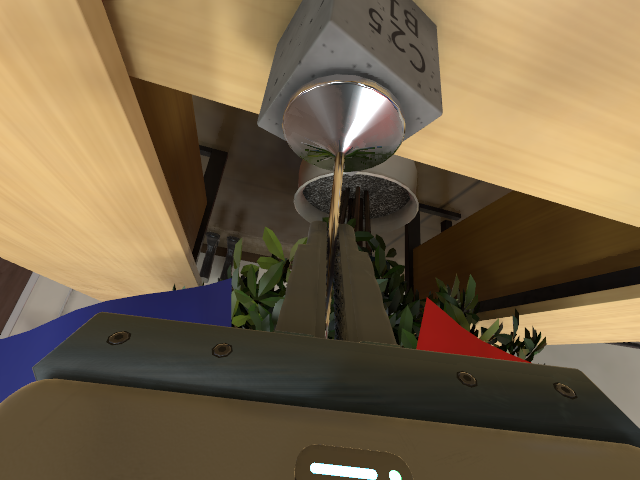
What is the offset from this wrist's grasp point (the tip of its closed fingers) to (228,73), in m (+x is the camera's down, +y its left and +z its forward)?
(-0.173, 0.102, 0.101)

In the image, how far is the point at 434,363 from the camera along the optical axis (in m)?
0.07

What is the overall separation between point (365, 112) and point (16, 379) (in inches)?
9.35

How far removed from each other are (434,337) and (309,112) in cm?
15.9

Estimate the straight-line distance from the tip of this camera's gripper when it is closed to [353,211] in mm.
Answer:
869

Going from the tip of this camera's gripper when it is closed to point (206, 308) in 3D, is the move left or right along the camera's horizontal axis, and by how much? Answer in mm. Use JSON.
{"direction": "left", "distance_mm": 72}

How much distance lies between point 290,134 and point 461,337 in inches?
7.03

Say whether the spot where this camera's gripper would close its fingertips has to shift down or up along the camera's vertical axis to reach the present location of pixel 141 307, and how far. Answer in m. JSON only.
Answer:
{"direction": "down", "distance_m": 0.037}

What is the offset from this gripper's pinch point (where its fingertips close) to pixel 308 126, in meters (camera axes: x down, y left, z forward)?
(-0.078, 0.015, -0.003)

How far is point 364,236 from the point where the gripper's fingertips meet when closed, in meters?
0.47

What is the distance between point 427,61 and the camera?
0.21 metres

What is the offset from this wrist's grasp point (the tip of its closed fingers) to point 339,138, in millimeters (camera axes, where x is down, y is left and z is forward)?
(-69, -6, -4)

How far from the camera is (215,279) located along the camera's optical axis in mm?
2663

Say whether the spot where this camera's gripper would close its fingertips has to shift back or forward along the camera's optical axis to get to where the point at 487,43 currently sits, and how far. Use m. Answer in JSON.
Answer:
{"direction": "forward", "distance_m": 0.046}

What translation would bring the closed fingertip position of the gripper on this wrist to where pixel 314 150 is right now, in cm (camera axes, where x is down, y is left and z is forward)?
(-6.7, 1.1, 1.6)

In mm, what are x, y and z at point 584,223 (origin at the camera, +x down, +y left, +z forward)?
(-43, -694, 777)

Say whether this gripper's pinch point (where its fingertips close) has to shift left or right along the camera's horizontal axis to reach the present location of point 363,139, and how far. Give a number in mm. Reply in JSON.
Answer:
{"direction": "right", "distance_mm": 23}

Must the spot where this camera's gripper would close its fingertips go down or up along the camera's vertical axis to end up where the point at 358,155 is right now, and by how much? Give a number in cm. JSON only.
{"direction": "up", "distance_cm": 6.2}

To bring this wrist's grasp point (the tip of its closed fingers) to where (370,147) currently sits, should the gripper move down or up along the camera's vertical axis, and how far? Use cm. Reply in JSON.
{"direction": "up", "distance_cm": 6.6}

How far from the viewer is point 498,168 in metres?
0.40
